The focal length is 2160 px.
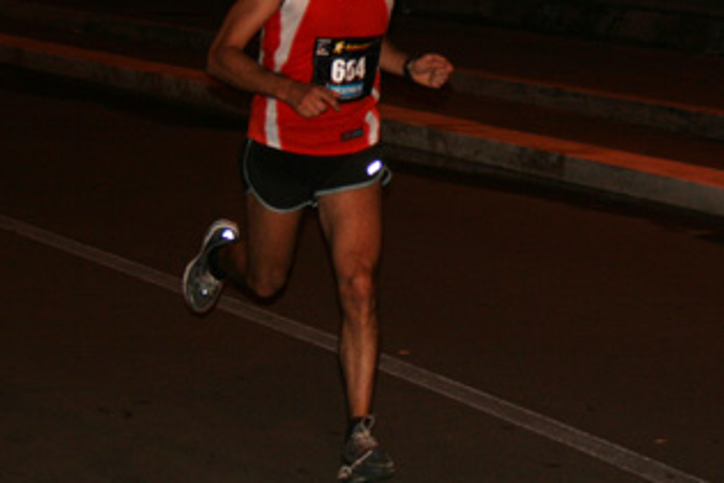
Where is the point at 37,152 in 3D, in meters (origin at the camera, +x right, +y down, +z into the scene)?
(-1.97, -0.54, 13.17)

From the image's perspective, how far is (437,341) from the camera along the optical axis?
827 centimetres

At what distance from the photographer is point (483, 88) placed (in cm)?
1622

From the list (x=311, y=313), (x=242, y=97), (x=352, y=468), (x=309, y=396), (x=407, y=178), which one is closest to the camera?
(x=352, y=468)

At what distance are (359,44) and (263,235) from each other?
0.79m

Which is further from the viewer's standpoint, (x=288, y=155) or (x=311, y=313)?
(x=311, y=313)

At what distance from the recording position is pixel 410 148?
13.9 meters

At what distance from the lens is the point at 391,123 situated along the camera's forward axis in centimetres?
1403

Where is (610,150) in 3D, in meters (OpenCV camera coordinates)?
(1.47, -0.54, 12.70)

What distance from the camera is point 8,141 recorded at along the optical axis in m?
13.7

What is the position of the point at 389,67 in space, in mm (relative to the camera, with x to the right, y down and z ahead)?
(90, -567, 7033)

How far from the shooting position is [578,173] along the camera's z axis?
12.4 m

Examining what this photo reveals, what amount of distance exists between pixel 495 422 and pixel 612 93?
841 cm

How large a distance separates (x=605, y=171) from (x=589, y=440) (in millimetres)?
5515

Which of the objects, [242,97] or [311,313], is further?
[242,97]

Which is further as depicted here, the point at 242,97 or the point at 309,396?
the point at 242,97

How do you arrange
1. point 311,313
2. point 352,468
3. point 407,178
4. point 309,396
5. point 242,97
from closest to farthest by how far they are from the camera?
1. point 352,468
2. point 309,396
3. point 311,313
4. point 407,178
5. point 242,97

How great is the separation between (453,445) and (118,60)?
35.4 ft

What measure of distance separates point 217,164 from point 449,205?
5.92 feet

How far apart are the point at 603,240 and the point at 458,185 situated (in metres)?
1.91

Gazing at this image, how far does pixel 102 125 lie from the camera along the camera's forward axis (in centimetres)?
1459

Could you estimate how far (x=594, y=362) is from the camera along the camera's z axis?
7.92 m

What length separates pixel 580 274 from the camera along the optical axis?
9698mm
